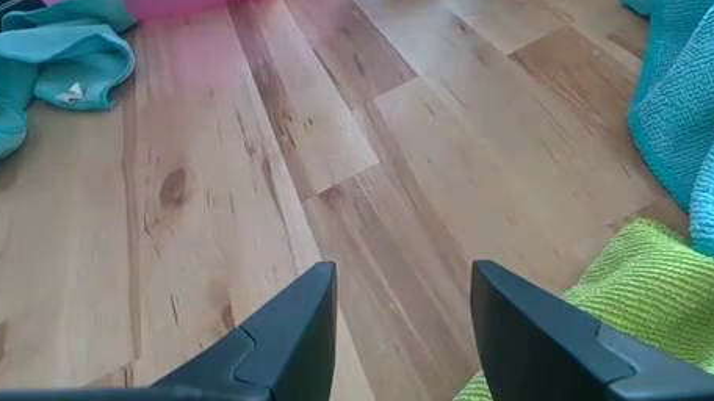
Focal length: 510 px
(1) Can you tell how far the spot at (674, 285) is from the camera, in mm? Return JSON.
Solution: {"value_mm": 148}
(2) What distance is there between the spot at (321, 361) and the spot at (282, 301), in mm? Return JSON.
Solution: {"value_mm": 12}
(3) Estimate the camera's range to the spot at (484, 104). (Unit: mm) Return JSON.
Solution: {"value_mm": 255}
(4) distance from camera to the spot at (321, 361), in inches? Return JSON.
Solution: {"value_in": 3.3}
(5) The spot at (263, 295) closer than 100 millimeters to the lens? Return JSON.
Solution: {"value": false}
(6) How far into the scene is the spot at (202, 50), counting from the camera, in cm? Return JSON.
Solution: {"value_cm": 39.5}
